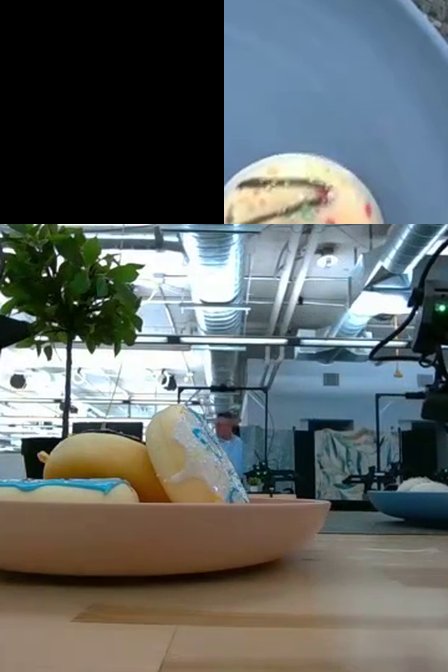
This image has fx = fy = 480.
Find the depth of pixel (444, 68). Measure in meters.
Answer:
0.125
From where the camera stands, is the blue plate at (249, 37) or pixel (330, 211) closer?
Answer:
pixel (330, 211)
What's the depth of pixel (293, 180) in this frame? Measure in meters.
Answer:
0.108
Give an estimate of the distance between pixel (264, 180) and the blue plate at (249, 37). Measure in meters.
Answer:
0.043
